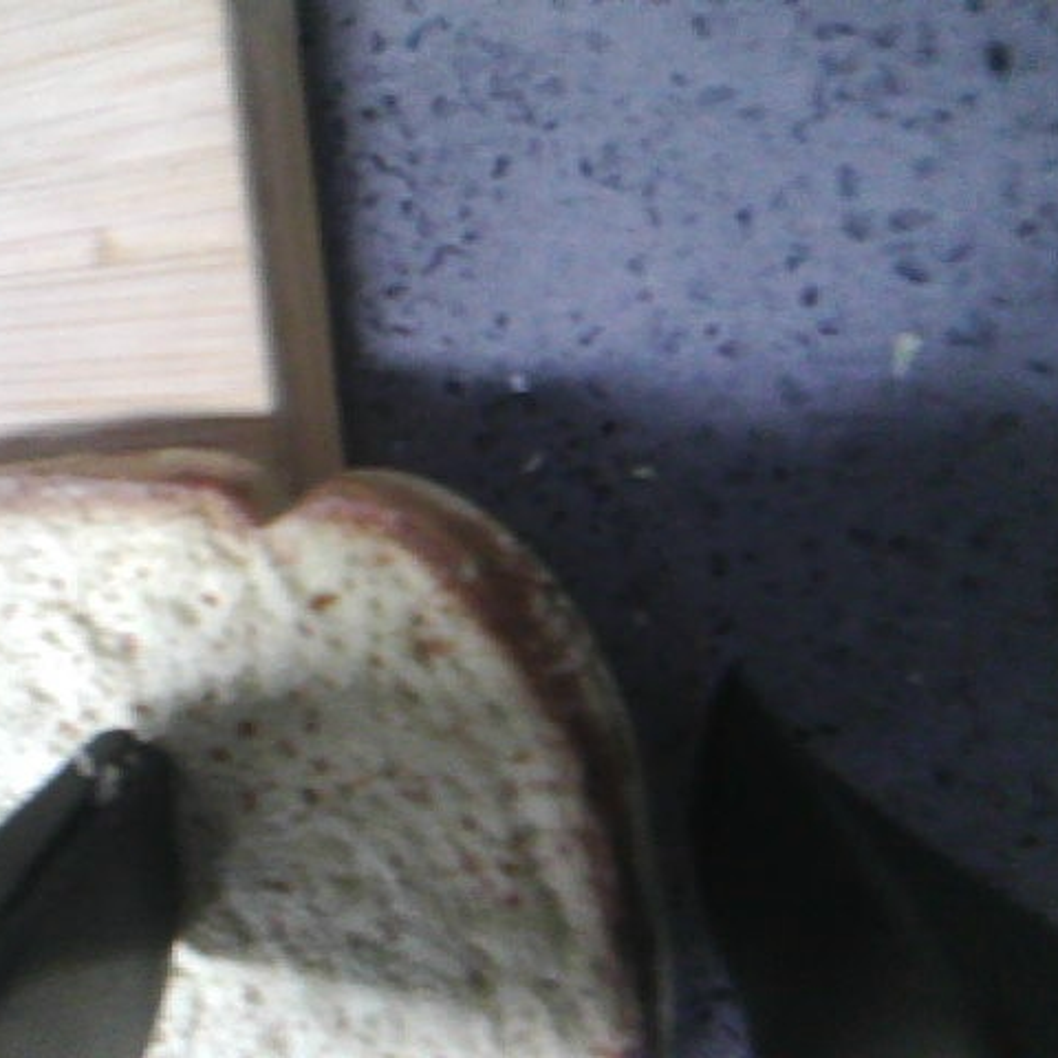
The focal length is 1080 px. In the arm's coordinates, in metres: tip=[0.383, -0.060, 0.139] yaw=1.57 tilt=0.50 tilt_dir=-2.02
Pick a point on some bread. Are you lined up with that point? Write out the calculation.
Bread: at (375, 693)
Where the gripper would land: (433, 801)
Offset right in the picture: about -0.003 m
Offset up in the picture: about 0.013 m
Picture right, in the arm's axes = (cos(yaw), sin(yaw)) = (cos(1.57), sin(1.57)) = (0.001, 1.000)
Picture up, in the arm's axes = (-sin(yaw), cos(yaw)) = (-1.000, 0.001)
Move = offset right * picture right + offset up * picture up = -0.003 * (0.001, 1.000) + 0.013 * (-1.000, 0.001) = (-0.013, -0.003) m
Goal = tip + move = (0.383, -0.060) + (-0.013, -0.003) = (0.370, -0.063) m
Distance to move = sqrt((-0.013)^2 + (-0.003)^2) = 0.013 m
Lined up (within 0.02 m)? 0.013 < 0.02, so yes
